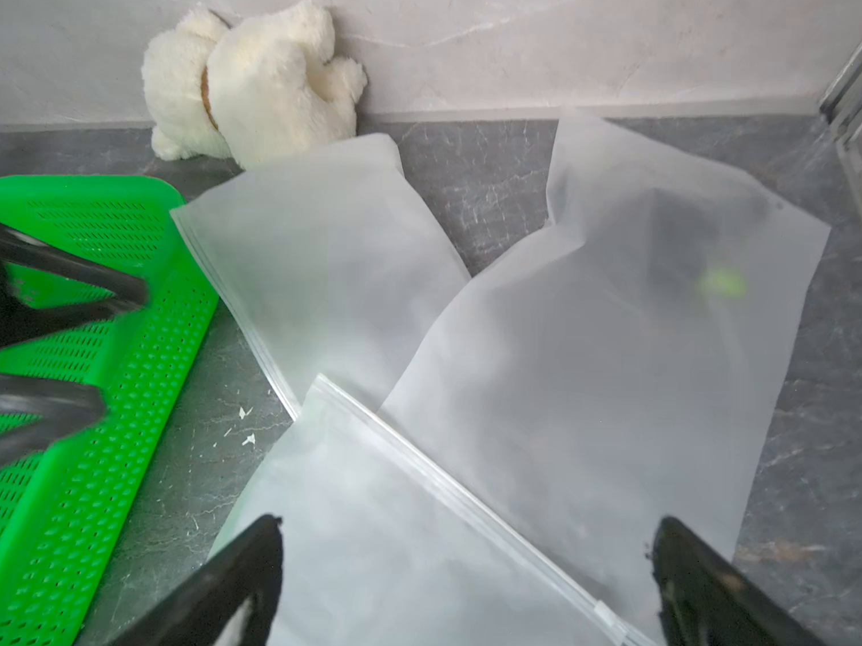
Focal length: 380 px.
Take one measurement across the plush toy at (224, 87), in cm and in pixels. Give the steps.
Physical span ≈ 22.7 cm
Opposite edges: (144, 93), (366, 79)
Span in the image = √((366 − 144)² + (93 − 79)²) = 222 px
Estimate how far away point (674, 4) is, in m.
0.34
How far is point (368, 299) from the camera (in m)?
0.30
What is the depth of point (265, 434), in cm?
31.5
